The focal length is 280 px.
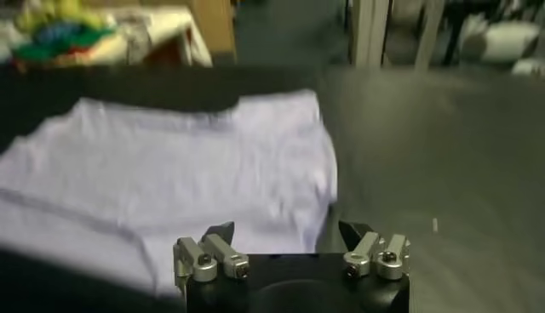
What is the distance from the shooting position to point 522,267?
0.30 meters

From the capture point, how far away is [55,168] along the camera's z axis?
50.9cm

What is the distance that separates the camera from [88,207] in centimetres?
42.2

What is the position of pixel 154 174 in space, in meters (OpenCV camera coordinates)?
(-0.202, 0.023, 0.472)

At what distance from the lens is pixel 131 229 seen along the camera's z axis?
0.38m

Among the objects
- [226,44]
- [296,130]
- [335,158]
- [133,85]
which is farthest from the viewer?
[226,44]

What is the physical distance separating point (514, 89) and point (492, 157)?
27.2 cm

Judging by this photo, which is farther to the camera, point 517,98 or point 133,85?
point 133,85

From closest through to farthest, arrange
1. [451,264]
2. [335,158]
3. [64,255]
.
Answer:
[451,264] < [64,255] < [335,158]

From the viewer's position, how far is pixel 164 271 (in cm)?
33.0

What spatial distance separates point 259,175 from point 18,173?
448 mm

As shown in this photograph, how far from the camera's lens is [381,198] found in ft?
1.28

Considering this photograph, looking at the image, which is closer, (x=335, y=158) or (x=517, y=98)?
(x=335, y=158)

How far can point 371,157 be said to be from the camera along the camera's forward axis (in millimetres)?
462

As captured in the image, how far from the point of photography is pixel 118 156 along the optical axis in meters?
0.53

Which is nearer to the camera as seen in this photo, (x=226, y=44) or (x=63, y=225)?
(x=63, y=225)

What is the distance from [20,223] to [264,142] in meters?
0.39

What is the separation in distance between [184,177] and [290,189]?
178 mm

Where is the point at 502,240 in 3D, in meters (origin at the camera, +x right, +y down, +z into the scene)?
(0.267, 0.093, 0.324)

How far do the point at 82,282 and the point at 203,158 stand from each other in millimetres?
247

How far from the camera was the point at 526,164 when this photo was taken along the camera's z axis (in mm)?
417

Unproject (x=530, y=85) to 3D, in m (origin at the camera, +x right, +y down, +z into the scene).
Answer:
(0.553, -0.163, 0.598)

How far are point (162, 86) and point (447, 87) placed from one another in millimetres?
717
